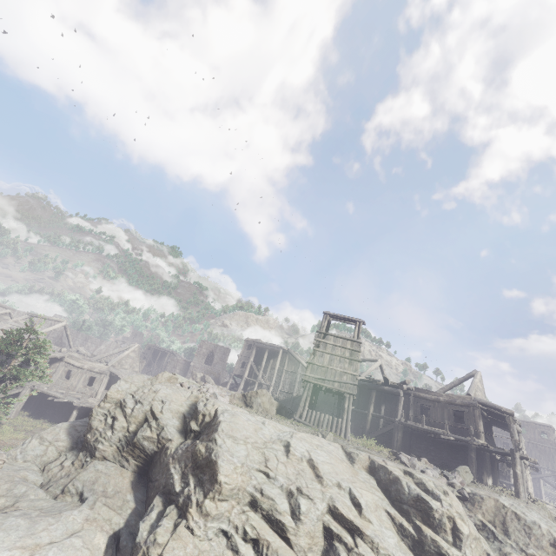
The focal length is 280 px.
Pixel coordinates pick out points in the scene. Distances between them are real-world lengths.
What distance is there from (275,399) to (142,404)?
26.0 m

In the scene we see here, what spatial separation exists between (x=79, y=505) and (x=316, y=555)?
922cm

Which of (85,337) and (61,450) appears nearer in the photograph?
(61,450)

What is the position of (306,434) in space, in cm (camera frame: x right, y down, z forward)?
(134, 742, 1315)

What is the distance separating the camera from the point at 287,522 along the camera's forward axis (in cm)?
955

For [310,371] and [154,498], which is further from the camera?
[310,371]

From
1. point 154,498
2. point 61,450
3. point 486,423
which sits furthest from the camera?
point 486,423

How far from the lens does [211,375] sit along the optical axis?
5231 cm

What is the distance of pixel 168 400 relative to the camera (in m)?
14.4

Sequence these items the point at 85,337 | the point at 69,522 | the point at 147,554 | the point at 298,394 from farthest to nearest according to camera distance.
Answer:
the point at 85,337 → the point at 298,394 → the point at 69,522 → the point at 147,554

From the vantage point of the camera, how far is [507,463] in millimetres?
23172

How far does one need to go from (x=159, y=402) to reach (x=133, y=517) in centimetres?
460

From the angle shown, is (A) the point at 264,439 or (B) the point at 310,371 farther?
(B) the point at 310,371

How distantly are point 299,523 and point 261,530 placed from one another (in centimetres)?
130

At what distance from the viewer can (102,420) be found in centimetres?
1423

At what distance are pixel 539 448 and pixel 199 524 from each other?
2115 inches

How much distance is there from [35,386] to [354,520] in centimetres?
2790

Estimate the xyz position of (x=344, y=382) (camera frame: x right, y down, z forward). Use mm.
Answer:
(4632, 7296, 19375)

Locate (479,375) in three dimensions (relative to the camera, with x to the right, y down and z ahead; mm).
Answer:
(17894, 8696, 24734)

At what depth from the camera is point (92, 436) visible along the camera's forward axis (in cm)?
1359

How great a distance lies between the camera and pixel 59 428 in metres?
15.3

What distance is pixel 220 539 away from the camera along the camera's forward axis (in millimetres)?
9258

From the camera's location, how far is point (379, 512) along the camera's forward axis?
10.9 metres
